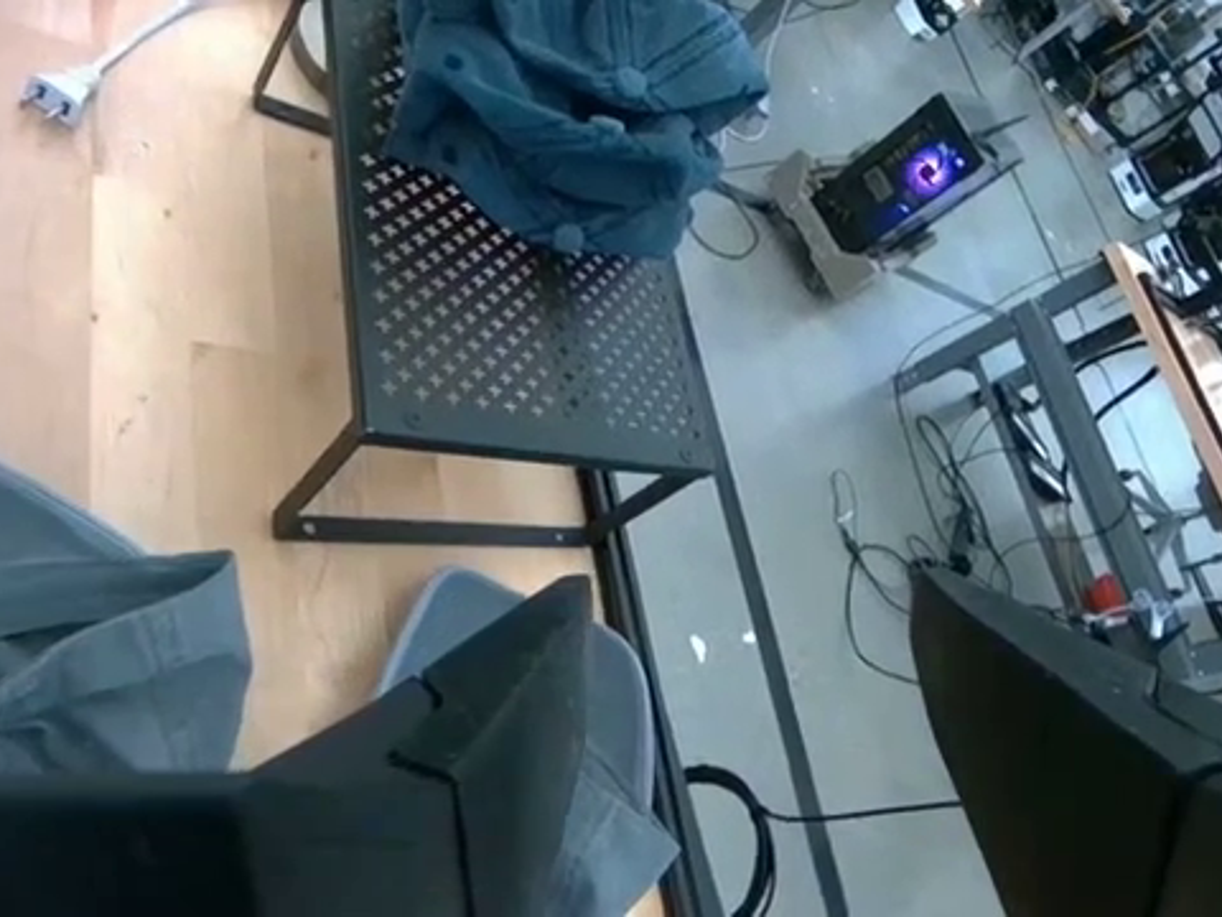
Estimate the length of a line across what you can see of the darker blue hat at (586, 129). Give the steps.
Real size ≈ 17.4 cm
Edge pixels: (393, 129), (724, 129)
Size in the image = 724 - 393 = 331 px
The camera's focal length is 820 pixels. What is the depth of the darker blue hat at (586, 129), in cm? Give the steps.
Distance = focal length × real size / size in the image = 820 × 17.4 / 331 = 43.1 cm
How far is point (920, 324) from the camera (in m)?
3.262
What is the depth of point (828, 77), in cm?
363.5
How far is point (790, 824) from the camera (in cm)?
174.7
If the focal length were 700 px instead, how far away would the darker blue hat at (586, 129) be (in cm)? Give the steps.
Distance = focal length × real size / size in the image = 700 × 17.4 / 331 = 36.8 cm
